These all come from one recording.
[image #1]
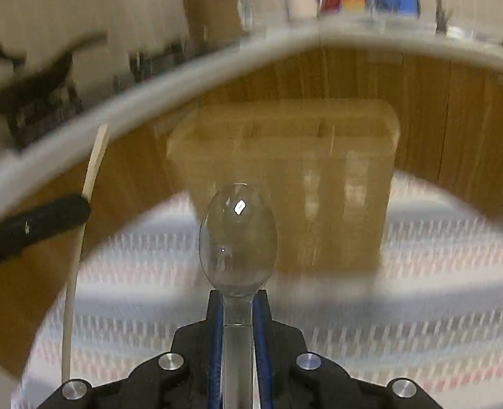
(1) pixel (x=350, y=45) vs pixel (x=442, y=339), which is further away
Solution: pixel (x=350, y=45)
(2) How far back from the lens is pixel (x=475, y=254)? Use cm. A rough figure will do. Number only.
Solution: 28
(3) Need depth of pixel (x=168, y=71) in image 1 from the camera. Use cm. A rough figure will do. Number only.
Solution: 78
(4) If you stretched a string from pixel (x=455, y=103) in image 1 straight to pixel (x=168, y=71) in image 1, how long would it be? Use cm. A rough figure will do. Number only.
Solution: 96
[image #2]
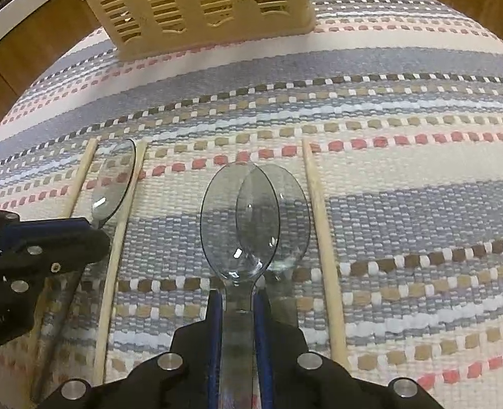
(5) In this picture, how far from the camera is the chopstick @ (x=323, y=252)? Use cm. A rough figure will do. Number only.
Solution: 14
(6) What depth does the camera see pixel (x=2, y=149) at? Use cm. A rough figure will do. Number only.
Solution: 25
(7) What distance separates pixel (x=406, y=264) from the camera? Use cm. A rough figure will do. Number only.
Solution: 13
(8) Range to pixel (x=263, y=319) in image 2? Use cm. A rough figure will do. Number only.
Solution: 10
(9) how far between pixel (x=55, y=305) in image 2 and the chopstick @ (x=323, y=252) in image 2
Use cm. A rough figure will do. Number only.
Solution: 15
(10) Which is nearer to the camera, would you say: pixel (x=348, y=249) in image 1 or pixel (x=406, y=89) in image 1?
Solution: pixel (x=348, y=249) in image 1
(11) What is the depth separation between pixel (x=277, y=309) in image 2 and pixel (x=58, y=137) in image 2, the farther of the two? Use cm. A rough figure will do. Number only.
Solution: 10
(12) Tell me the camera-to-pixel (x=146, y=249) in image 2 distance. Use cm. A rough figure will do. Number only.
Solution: 16
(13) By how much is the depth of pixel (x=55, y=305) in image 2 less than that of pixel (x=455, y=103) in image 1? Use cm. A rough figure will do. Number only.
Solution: 74
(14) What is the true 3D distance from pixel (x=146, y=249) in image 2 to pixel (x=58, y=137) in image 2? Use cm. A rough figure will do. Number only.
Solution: 15
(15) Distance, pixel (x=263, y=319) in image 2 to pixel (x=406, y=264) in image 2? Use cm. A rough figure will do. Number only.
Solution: 7
